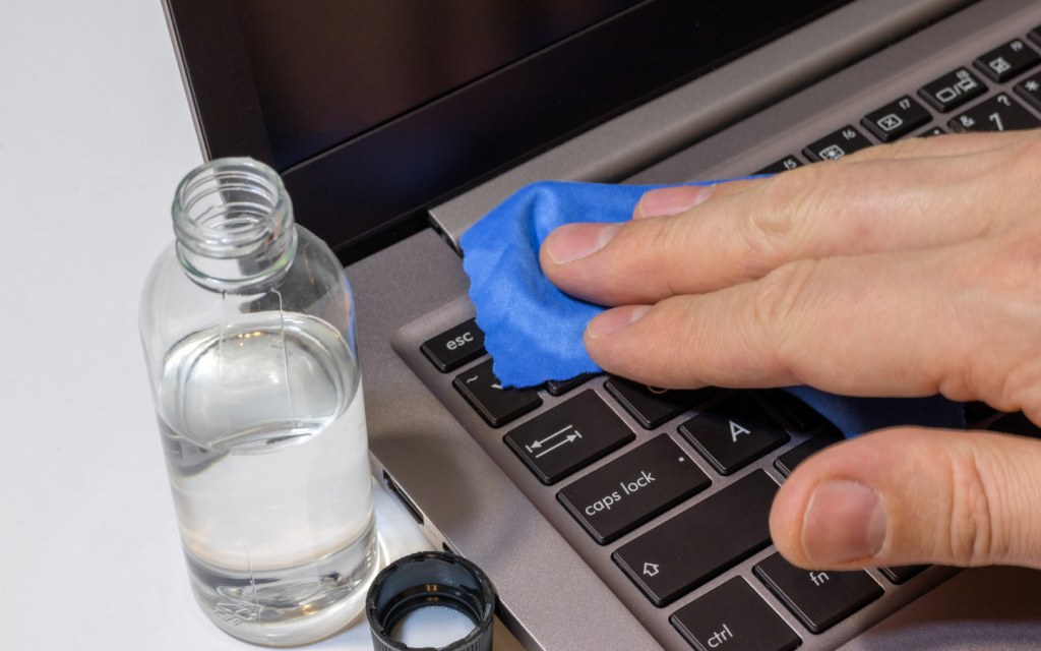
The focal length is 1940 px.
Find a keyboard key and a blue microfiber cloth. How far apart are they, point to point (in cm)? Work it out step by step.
Keyboard key: at (700, 539), depth ≈ 34.7 cm
Blue microfiber cloth: at (560, 318), depth ≈ 37.6 cm
Gap across the image ≈ 4.6 cm
Depth gap = 37.6 − 34.7 = 2.9 cm
Total distance = √(gap across the image² + depth gap²) = √(4.6² + 2.9²) = 5.4 cm
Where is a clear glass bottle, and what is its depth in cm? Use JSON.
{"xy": [261, 408], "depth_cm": 33.8}
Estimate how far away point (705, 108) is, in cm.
42.1
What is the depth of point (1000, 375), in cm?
34.3
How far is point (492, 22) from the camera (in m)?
0.383
